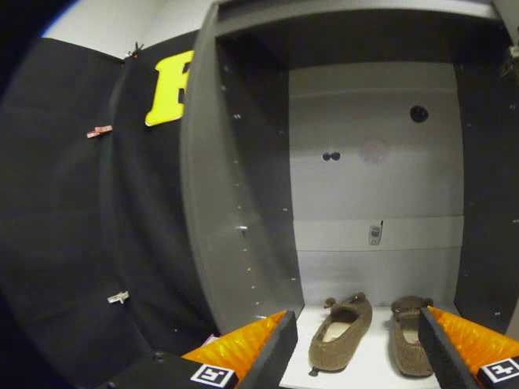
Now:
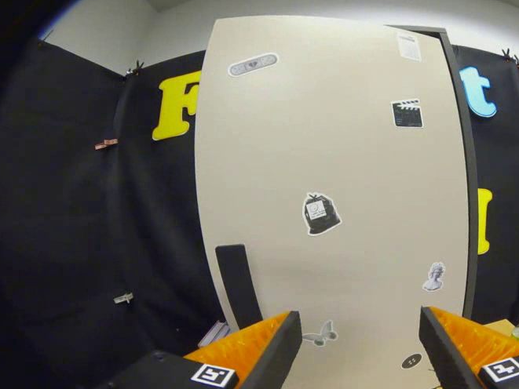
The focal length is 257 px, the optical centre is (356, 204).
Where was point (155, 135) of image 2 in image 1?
[149, 120]
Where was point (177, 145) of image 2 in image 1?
[169, 130]
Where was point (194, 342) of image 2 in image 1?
[192, 343]
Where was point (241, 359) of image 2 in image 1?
on the gripper
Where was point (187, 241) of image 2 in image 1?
[180, 236]
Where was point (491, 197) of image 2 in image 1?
hidden
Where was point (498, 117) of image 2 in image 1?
out of view
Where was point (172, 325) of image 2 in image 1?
[169, 326]
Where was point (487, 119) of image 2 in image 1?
out of view
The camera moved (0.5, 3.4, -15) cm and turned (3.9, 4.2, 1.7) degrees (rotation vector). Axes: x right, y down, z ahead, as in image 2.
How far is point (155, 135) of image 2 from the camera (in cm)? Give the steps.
Match in image 1: (149, 120)
Lens distortion: too large to triangulate
Depth ≈ 78.3 cm
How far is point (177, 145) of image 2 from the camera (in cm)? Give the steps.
Match in image 1: (169, 130)
Lens distortion: too large to triangulate
Depth ≈ 80.2 cm
